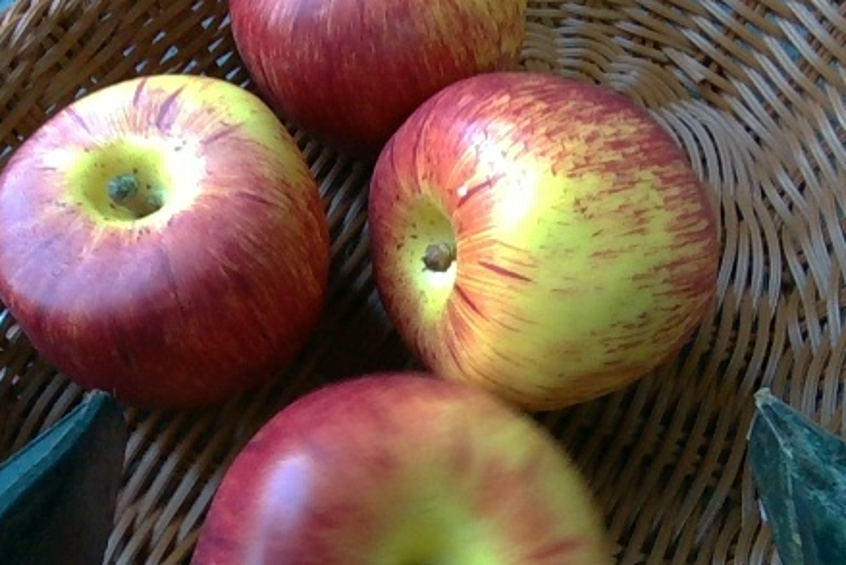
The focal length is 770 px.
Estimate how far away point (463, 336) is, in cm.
15.2
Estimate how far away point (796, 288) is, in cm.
21.7
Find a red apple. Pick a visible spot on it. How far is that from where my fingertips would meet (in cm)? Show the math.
Where the fingertips would meet: at (427, 422), depth ≈ 10.2 cm
Red apple: at (405, 556), depth ≈ 11.2 cm
Forward = object depth - fingertip depth = 11.2 - 10.2 = 1.0 cm
Right of the fingertips ≈ -0.2 cm
Down from the fingertips ≈ 2.2 cm
Total distance = √(forward² + right² + down²) = √(1.0² + (-0.2)² + 2.2²) = 2.4 cm
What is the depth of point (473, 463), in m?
0.117
